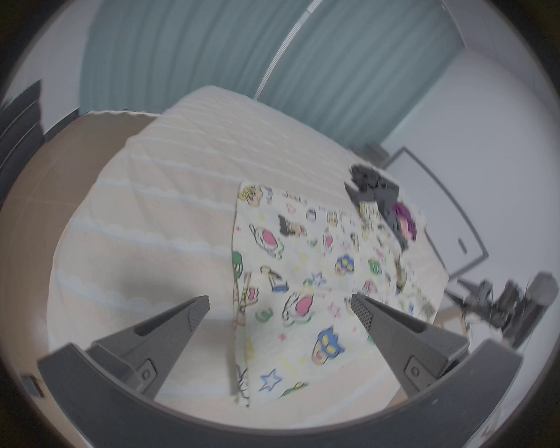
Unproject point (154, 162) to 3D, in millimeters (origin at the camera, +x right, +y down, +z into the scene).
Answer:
(-223, -109, 210)

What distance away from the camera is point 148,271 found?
128mm

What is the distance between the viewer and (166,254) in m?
0.149

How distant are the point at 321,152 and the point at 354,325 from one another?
0.745m

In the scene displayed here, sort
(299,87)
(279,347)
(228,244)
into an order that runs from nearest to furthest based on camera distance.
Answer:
(279,347) < (228,244) < (299,87)

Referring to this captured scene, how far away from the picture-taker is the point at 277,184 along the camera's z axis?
33.6 cm

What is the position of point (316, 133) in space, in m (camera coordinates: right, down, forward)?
(0.276, -0.673, 1.009)

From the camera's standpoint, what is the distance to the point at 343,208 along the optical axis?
1.429 ft

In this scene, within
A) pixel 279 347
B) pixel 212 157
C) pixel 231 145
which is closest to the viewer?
pixel 279 347

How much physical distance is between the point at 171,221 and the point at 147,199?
0.054 m

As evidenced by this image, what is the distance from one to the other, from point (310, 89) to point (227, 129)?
46.37 inches

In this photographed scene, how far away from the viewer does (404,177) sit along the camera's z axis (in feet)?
4.505

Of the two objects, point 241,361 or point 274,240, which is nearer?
point 241,361

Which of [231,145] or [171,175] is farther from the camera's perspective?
[231,145]

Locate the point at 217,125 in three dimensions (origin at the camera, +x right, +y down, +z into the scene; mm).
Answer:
(-187, -294, 387)

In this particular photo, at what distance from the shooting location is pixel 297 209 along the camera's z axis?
0.311m

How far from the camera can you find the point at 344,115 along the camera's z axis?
1.292 m

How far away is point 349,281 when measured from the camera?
0.837 feet

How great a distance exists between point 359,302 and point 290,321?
3.95 inches

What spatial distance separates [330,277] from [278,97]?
1.434m

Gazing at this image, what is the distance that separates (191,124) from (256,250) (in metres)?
0.393

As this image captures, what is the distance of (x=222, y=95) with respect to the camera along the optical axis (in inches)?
24.99

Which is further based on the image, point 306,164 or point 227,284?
point 306,164
